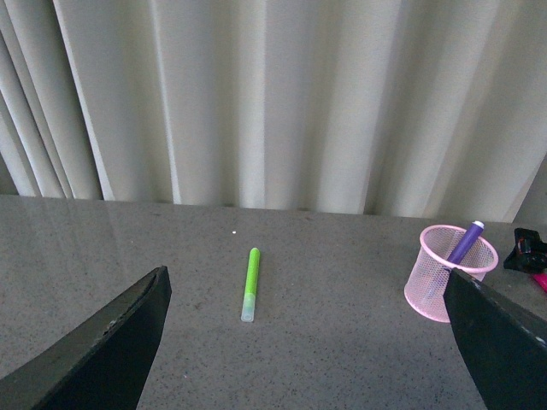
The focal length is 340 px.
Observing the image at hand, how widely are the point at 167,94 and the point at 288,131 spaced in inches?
8.01

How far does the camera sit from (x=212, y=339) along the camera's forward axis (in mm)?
400

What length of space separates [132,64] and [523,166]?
2.255 feet

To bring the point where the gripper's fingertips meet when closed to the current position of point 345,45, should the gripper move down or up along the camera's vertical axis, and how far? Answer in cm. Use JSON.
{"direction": "up", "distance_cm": 26.9}

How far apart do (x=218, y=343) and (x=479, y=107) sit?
0.565m

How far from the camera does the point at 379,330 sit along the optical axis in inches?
16.57

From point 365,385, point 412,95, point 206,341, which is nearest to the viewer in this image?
point 365,385

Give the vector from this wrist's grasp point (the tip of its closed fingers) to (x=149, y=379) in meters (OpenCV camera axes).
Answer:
(-0.138, 0.156, 0.252)

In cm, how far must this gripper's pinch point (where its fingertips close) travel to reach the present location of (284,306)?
36.3

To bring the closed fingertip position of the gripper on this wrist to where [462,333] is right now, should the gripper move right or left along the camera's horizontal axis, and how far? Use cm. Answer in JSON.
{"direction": "right", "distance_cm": 4.2}

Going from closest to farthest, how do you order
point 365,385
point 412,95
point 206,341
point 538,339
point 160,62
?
point 538,339 → point 365,385 → point 206,341 → point 160,62 → point 412,95

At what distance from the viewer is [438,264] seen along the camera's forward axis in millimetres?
400

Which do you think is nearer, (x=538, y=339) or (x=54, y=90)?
(x=538, y=339)

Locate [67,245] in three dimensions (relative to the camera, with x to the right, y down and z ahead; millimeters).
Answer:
(-328, 57, 541)

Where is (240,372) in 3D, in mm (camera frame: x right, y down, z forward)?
(-35, 175, 365)

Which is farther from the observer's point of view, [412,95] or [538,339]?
[412,95]

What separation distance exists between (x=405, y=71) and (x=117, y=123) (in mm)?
491

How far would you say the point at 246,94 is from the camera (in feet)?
1.811

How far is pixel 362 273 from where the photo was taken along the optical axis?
1.679ft

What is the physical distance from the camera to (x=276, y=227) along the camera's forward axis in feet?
2.005

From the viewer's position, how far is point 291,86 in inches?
21.22

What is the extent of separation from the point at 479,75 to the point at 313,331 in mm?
457

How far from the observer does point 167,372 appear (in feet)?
1.184

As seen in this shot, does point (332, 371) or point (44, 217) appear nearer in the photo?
point (332, 371)

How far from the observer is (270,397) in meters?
0.343

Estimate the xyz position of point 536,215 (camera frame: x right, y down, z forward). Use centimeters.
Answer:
(52.1, 1.1, 66.8)

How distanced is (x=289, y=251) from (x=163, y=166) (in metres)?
0.297
